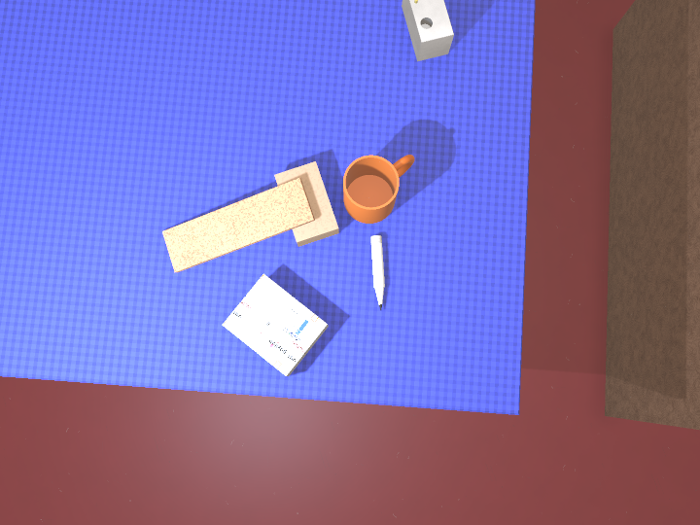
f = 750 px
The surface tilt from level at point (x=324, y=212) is 0°.
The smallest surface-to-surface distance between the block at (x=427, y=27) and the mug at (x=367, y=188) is 15.3 centimeters.
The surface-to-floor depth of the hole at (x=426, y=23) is 1.9 centimeters.
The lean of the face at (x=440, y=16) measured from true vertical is 90°.
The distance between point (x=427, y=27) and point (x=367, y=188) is 23.2 centimeters.
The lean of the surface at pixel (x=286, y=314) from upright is 90°.
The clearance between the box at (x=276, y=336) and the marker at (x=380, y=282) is 7.2 centimeters.
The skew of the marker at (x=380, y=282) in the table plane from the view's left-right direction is 87°.
